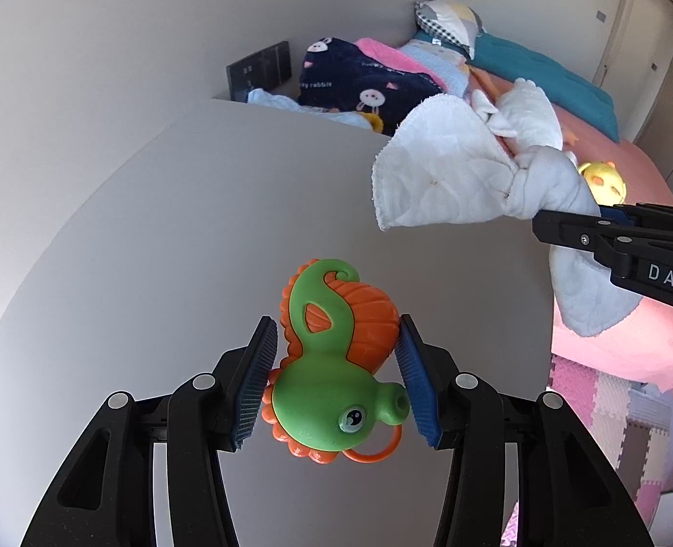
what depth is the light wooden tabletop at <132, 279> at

I don't see a light wooden tabletop.

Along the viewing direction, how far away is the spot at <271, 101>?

The z-distance from the camera to the spot at <271, 101> is 44.2 cm.

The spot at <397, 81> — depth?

From where the picture was taken, the spot at <397, 81> is about 43.5 cm away.

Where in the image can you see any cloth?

<471, 167>

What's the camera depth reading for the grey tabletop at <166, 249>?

In this image, the depth of the grey tabletop at <166, 249> is roughly 22.4 cm.

